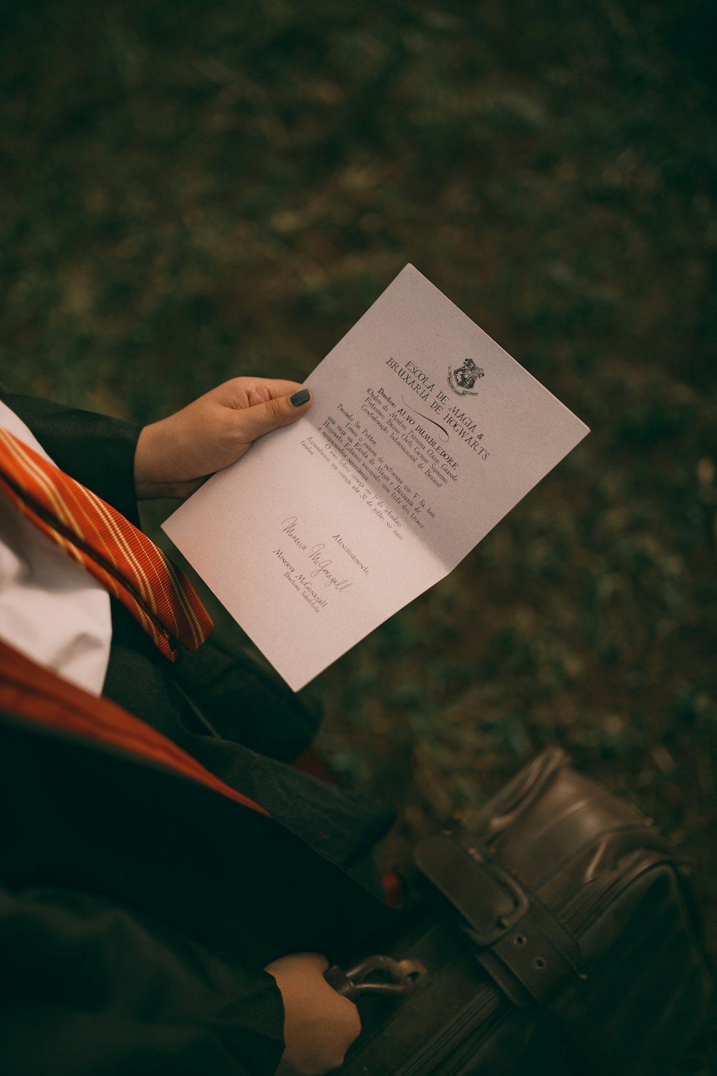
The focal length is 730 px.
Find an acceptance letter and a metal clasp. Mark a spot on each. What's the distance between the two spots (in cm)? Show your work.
Acceptance letter: pixel (373, 479), depth ≈ 52.4 cm
Metal clasp: pixel (386, 985), depth ≈ 52.6 cm
Difference in the image plane ≈ 36.5 cm
Depth difference = 52.6 − 52.4 = 0.2 cm
Total distance = √(difference in the image plane² + depth difference²) = √(36.5² + 0.2²) = 36.5 cm
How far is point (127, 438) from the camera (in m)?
0.552
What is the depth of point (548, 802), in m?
0.647
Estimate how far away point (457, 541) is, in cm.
50.6
